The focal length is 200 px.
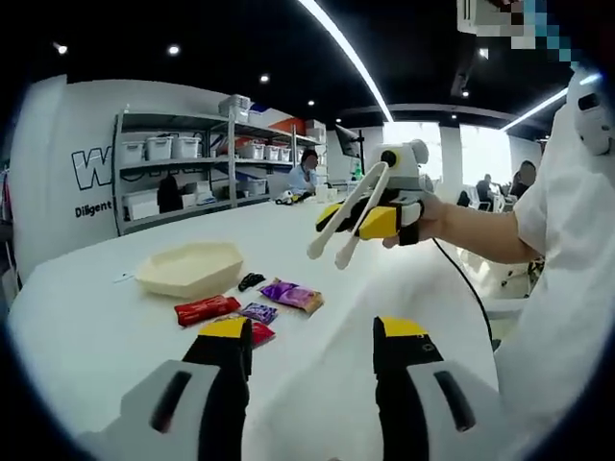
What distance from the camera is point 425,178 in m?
0.240

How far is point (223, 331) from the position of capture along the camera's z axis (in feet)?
0.291

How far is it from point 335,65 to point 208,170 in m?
2.680

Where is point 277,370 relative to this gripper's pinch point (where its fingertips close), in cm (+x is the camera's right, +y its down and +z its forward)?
(-2.8, 7.0, 2.1)

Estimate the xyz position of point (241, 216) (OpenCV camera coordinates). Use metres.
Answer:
(-0.345, -0.074, 0.955)

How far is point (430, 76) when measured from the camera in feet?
7.812

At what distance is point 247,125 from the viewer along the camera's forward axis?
101.95 inches

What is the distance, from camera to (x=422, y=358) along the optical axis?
0.209ft

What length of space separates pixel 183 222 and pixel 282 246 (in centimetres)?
71.7

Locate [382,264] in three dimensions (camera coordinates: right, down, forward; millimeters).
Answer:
(131, 61, 358)

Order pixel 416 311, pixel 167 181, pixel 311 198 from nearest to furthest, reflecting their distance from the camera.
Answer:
pixel 416 311
pixel 311 198
pixel 167 181

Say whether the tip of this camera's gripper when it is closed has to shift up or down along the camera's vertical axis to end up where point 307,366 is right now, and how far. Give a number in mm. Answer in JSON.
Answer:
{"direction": "down", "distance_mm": 68}

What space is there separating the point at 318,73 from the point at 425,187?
3.723 meters

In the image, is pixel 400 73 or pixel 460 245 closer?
pixel 460 245

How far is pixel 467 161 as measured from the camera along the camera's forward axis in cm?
389.5

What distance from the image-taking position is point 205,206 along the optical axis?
7.520ft

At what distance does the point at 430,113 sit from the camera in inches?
157.39

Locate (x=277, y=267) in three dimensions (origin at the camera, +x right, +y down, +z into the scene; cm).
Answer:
(-6.4, 6.5, 36.4)

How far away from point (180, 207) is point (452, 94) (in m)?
5.344

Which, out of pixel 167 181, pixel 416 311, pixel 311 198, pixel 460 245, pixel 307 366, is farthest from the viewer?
pixel 167 181

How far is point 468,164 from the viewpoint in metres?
3.899

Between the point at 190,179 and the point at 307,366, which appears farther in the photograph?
the point at 190,179

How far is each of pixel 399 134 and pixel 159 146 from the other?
5346 millimetres

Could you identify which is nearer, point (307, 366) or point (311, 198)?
point (307, 366)

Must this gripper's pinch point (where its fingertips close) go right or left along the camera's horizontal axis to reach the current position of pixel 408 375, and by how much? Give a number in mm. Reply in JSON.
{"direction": "right", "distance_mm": 38}

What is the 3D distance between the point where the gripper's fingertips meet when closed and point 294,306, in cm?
12.9

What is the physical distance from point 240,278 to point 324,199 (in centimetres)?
107.6
